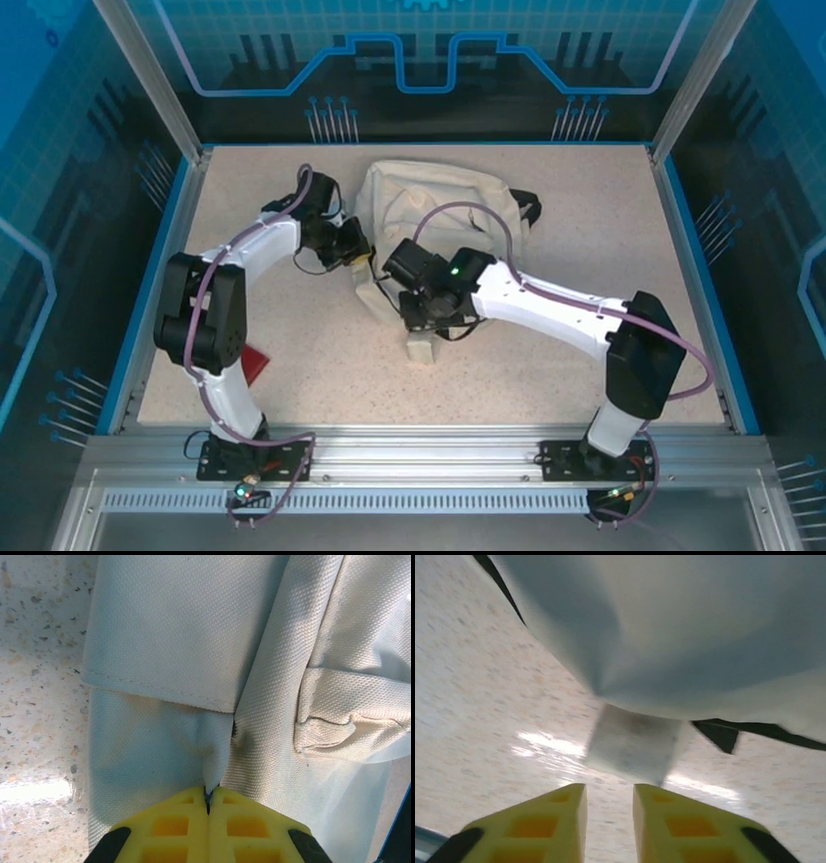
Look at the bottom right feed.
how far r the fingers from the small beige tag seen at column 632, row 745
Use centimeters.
The fingertips are 6.6 cm from the small beige tag seen at column 632, row 745.
